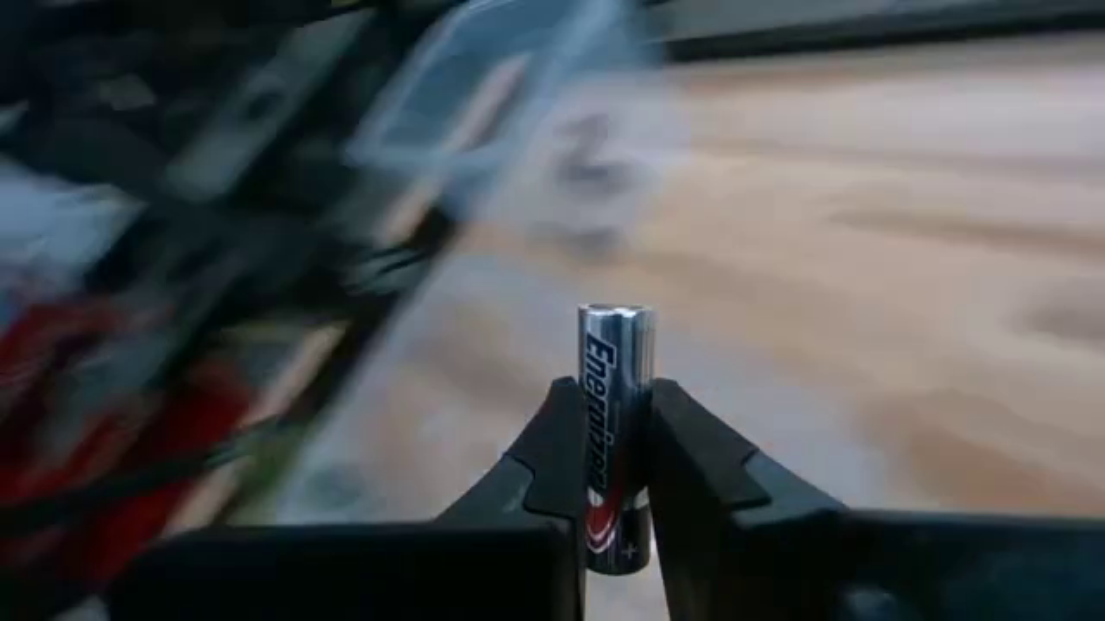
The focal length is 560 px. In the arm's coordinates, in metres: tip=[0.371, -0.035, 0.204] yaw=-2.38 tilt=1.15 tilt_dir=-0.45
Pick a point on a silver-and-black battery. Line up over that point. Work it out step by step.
Silver-and-black battery: pixel (617, 370)
Spot straight below the gripper: (616, 407)
Error right in the picture ≈ 0.008 m
Error up in the picture ≈ -0.001 m
Picture right, in the arm's axes = (cos(yaw), sin(yaw)) = (cos(-2.38), sin(-2.38)) = (-0.724, -0.690)
Picture up, in the arm's axes = (-sin(yaw), cos(yaw)) = (0.690, -0.724)
Move = error right × picture right + error up × picture up = 0.008 × (-0.724, -0.690) + (-0.001) × (0.690, -0.724) = (-0.006, -0.005) m
New position = tip + move = (0.371, -0.035) + (-0.006, -0.005) = (0.365, -0.040) m
Distance to move = √((-0.006)² + (-0.005)²) = 0.008 m
Lined up already (within 0.02 m)? 0.008 < 0.02, so yes
